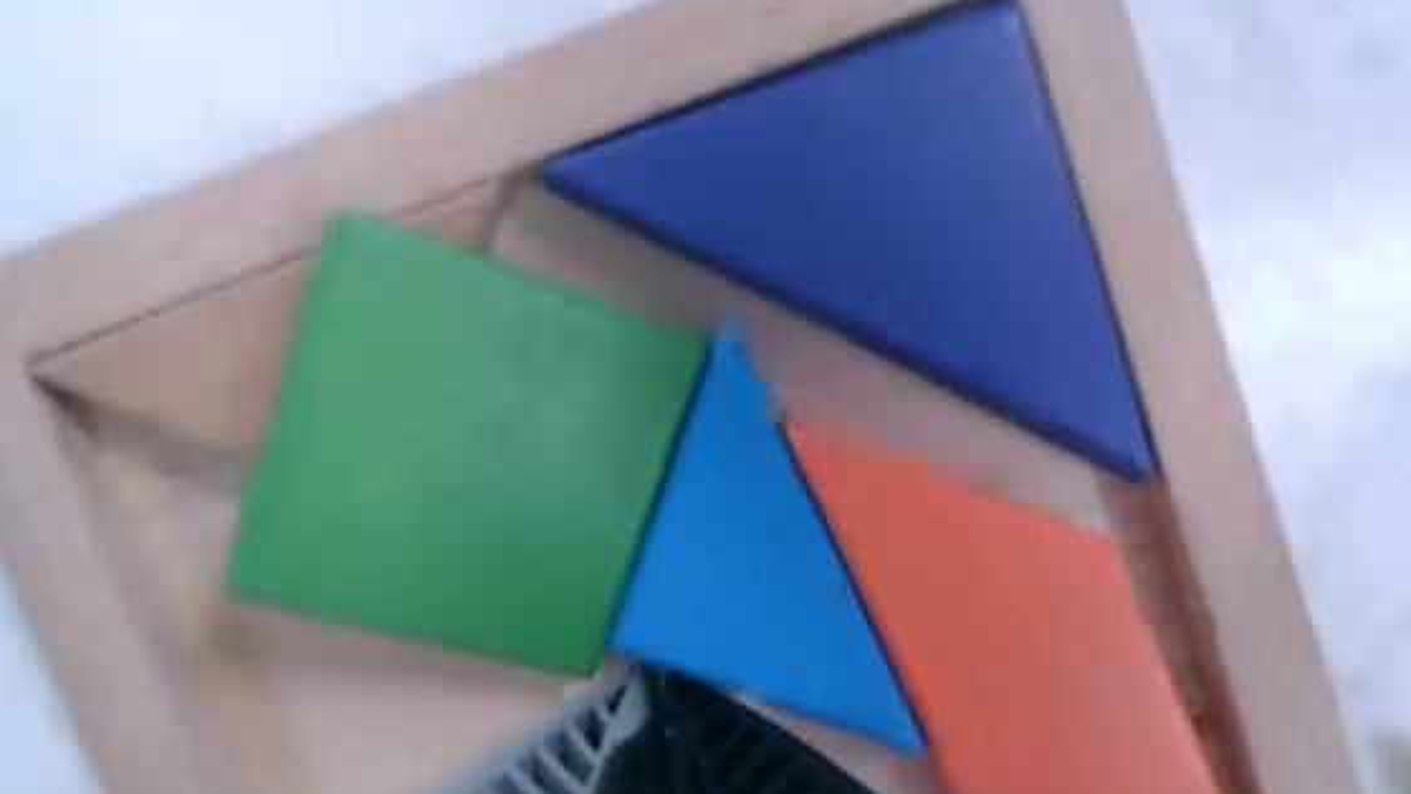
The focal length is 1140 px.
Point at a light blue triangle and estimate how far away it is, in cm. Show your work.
Location: (752, 565)
Edges: (609, 638), (830, 537)
Size in the image = sqrt((830 - 609)^2 + (638 - 537)^2) = 243 px
Physical size ≈ 2.4 cm
Depth = focal length * physical size / size in the image = 1140 * 2.4 / 243 = 11.3 cm
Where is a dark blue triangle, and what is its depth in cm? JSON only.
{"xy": [891, 185], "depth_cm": 10.9}
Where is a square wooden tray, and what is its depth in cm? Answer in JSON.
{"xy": [1220, 403], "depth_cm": 11.3}
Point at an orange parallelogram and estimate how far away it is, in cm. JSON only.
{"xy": [1043, 684], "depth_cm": 11.6}
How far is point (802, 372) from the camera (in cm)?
11.8
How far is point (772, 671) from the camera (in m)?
0.115
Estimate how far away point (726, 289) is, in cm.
11.6
